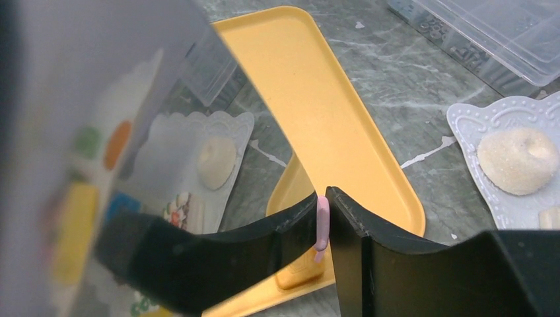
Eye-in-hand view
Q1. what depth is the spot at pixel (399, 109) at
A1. 288 millimetres

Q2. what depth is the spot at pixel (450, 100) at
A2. 291 millimetres

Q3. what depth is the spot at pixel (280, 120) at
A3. 284 millimetres

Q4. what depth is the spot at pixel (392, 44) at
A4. 332 millimetres

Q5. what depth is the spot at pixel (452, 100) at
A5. 291 millimetres

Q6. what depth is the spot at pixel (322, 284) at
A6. 213 millimetres

